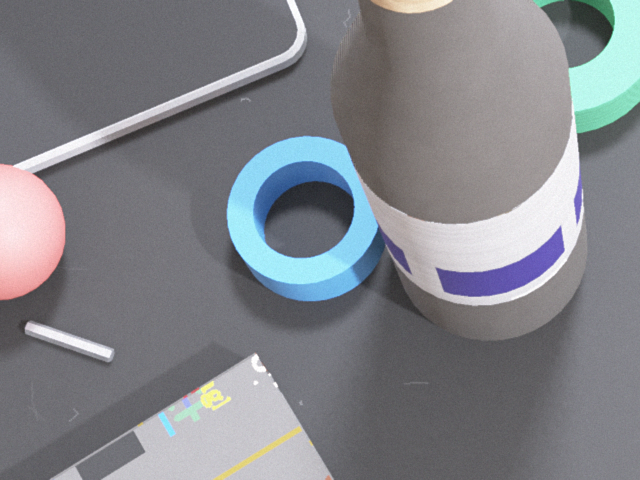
Input: What is the depth value of the spot at (561, 22), in mm? Format: JSON
Output: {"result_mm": 663}
Input: the depth at the spot at (307, 211), in mm? Format: JSON
Output: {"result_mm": 657}
Input: distance camera the spot at (114, 460)
Use mm. Format: JSON
Output: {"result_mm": 619}
Input: Let me know the depth of the spot at (266, 82). Use mm. Format: JSON
Output: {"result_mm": 673}
Input: Need depth of the spot at (25, 225) from the camera. Use mm. Format: JSON
Output: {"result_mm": 630}
Input: how far away is the spot at (250, 218) from the camera in this shot
Use mm. Format: JSON
Output: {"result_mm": 639}
Input: Give me the direct distance from the spot at (201, 62) to the spot at (114, 460). Use mm. Format: JSON
Output: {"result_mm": 136}
Input: Roughly how far is the spot at (266, 82) from the spot at (561, 22) in the actual scene, in mm? Format: JSON
Output: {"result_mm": 98}
